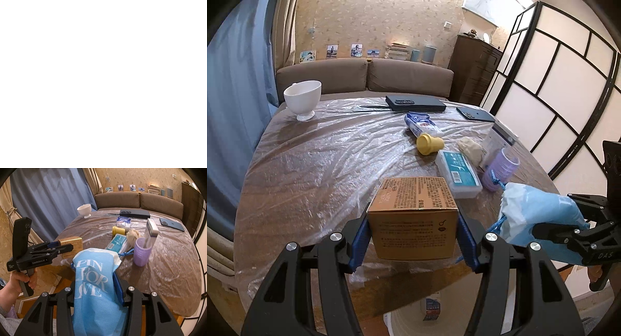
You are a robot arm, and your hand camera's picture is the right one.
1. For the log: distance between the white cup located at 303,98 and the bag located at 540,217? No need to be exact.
around 37 centimeters
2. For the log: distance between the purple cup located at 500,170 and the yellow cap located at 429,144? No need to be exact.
around 12 centimeters
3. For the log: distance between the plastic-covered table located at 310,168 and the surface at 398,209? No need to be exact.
around 17 centimeters
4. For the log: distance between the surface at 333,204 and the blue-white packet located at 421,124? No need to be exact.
around 19 centimeters
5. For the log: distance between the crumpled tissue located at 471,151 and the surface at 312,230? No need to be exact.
around 24 centimeters
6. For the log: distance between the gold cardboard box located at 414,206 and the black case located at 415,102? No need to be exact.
around 33 centimeters
